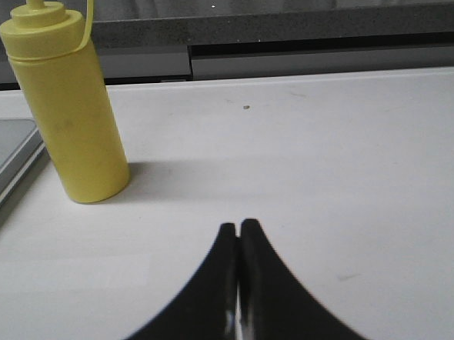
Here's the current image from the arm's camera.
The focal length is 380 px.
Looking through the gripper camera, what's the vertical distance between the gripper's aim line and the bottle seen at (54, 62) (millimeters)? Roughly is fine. 31 mm up.
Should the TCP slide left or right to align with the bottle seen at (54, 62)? Left.
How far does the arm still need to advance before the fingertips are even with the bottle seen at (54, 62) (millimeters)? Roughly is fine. 180 mm.
